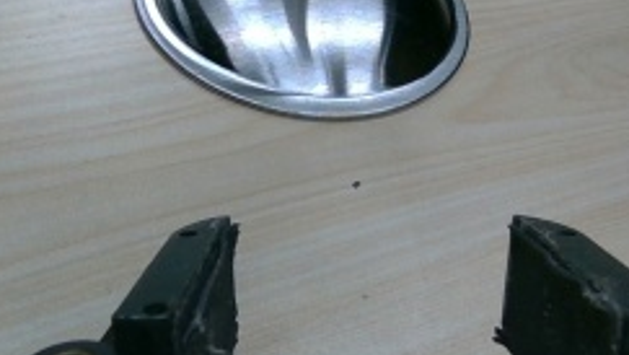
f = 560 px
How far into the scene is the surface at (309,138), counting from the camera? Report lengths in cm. 20.8
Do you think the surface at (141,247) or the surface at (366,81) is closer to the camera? surface at (141,247)
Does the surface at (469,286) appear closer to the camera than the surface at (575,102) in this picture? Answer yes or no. yes
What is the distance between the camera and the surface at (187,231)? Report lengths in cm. 9.8
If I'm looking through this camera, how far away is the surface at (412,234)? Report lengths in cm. 19.0
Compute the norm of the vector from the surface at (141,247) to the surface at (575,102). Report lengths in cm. 19.1
